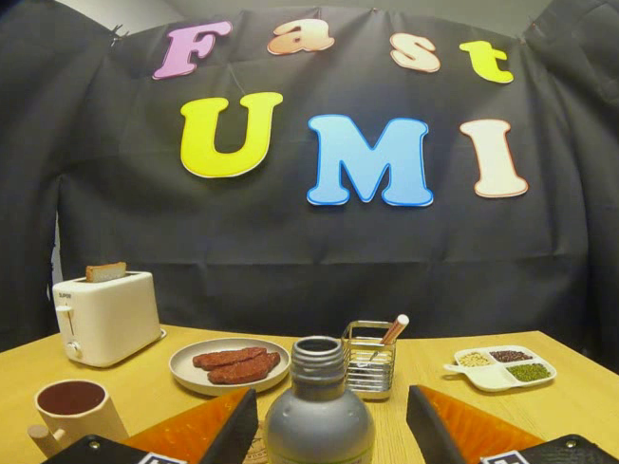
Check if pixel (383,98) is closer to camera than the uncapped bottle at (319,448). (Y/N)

N

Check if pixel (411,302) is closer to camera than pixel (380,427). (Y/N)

N

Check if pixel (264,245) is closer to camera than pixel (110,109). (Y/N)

Y

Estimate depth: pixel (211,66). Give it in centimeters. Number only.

84.1

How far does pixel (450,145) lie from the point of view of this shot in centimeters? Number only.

73.4

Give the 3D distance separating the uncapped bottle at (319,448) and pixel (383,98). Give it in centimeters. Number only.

87.6

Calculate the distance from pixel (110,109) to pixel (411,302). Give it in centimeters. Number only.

120.3

